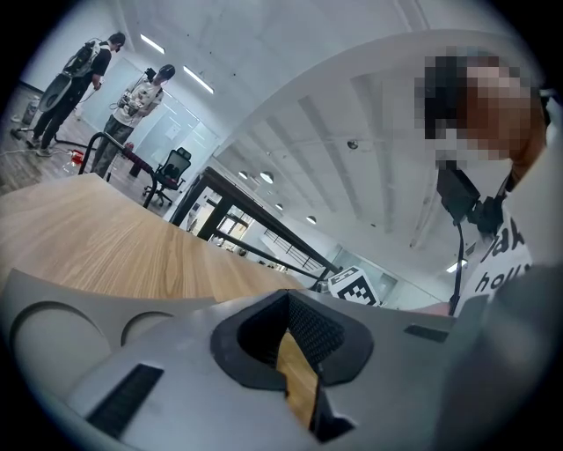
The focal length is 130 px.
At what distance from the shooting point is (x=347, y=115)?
2.208 metres

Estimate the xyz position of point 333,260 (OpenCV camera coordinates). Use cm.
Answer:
(260.3, 180.9, 652.1)

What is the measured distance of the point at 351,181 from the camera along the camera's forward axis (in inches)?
159.64

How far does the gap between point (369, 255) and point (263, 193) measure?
253.34 inches

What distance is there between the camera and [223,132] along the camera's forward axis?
403.0 cm

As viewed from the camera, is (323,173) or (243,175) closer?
(323,173)

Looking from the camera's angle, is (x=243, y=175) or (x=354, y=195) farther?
(x=243, y=175)

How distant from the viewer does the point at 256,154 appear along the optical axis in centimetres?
574.9

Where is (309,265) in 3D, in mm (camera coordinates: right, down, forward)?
(1332, 2090, 6674)

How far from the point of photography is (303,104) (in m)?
2.482

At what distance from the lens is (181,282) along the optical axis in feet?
0.761

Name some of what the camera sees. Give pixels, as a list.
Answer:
- lid (53, 326)

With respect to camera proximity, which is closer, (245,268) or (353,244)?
(245,268)

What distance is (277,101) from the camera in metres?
1.263

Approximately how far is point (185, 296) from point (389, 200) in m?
4.835

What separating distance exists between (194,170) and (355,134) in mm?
4886

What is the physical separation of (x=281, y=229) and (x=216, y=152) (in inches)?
241.90

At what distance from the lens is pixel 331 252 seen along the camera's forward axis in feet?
21.984
